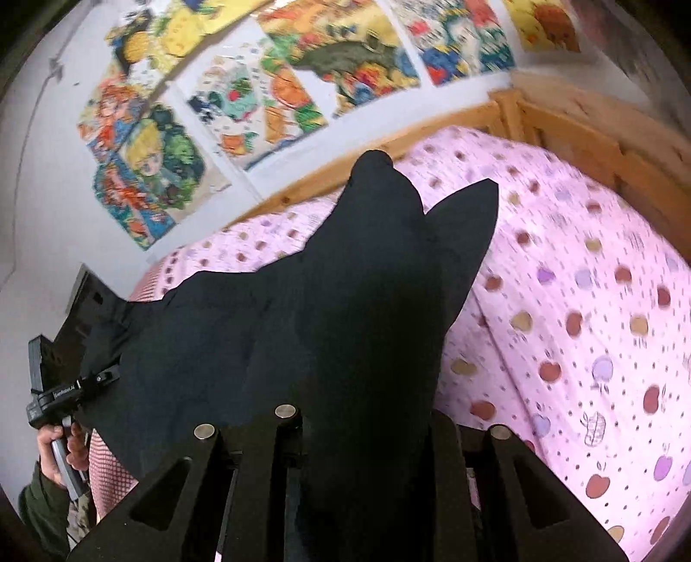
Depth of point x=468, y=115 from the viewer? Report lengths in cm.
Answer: 47 centimetres.
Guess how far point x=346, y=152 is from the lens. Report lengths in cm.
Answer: The depth is 61 centimetres.
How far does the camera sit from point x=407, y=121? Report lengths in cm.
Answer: Approximately 55 centimetres.
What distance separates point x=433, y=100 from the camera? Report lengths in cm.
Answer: I'd say 50 centimetres.
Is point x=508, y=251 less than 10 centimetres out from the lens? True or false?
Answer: False
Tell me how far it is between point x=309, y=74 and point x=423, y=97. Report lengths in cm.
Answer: Best guess: 27 centimetres.
